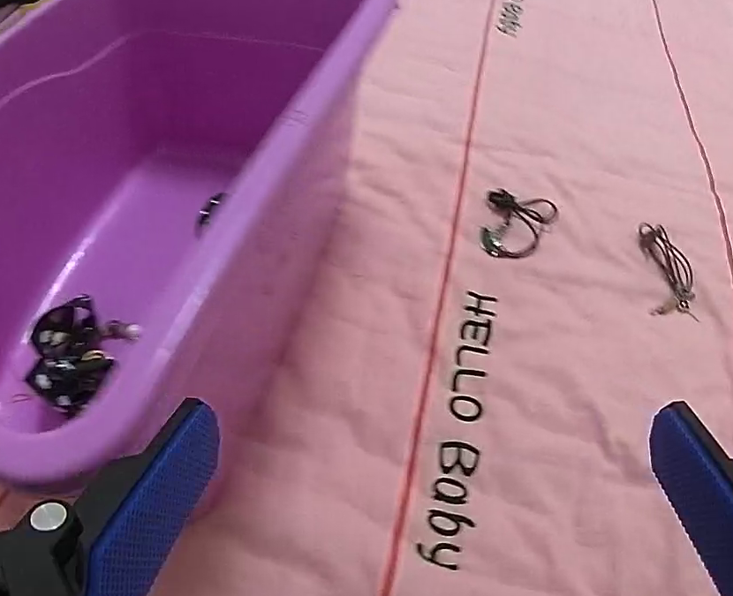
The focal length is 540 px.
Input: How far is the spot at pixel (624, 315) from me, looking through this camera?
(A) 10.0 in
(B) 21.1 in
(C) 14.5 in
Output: C
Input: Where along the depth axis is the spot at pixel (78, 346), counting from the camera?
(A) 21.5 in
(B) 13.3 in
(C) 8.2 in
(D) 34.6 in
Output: B
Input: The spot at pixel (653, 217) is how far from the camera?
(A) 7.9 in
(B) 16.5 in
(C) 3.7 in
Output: B
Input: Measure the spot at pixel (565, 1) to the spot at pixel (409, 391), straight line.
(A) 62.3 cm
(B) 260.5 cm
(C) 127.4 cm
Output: A
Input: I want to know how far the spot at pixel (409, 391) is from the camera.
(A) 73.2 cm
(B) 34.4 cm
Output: B
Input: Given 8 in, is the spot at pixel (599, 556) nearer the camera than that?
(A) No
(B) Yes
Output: A
